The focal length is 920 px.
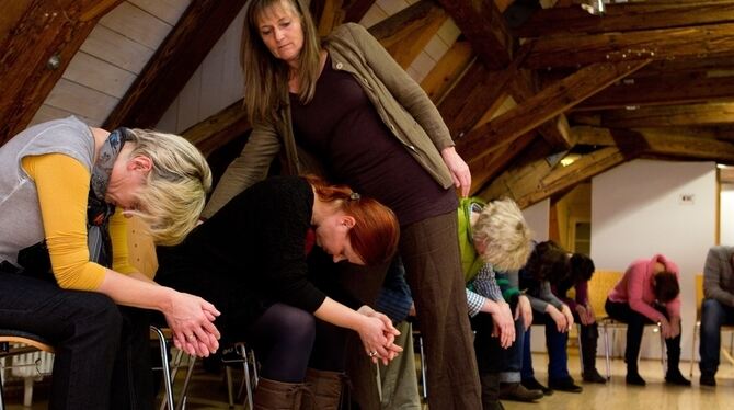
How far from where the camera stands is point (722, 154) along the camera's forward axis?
344 inches

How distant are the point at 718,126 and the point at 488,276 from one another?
6312 millimetres

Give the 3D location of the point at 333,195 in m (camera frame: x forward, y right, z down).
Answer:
(2.06, -0.07, -0.02)

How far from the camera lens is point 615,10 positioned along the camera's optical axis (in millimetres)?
5977

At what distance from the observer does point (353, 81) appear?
2205 mm

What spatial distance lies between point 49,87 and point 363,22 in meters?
2.40

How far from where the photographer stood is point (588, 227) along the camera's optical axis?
12656mm

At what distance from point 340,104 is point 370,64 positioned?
5.3 inches

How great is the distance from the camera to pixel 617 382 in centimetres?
585

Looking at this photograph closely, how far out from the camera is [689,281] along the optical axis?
856 cm

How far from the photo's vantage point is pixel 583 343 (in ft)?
19.5

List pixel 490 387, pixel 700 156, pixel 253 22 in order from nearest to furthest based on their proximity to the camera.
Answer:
pixel 253 22 < pixel 490 387 < pixel 700 156

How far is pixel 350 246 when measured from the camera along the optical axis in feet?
6.81

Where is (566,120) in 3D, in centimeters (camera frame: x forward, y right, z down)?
(863, 187, -79)

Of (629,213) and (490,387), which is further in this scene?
(629,213)

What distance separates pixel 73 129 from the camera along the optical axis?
1.61 meters

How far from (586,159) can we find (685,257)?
1290mm

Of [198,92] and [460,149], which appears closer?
[198,92]

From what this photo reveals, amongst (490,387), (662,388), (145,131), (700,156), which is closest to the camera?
(145,131)

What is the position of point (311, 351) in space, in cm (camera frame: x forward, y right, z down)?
(198, -12, 31)

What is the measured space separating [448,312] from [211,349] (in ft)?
2.45

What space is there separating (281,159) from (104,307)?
3.36 ft

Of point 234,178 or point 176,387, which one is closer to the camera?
point 234,178
